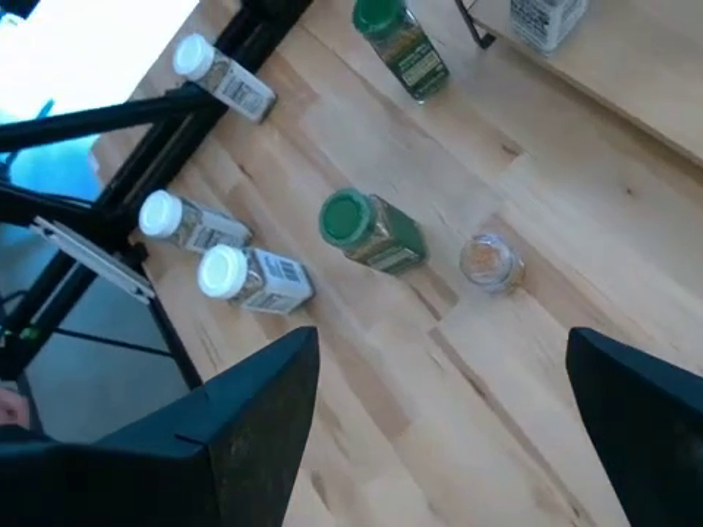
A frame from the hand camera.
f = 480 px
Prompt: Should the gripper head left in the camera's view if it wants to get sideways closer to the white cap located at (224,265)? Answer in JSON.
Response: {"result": "yes"}

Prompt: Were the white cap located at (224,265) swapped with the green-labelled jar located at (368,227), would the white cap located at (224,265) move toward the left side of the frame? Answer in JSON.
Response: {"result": "no"}

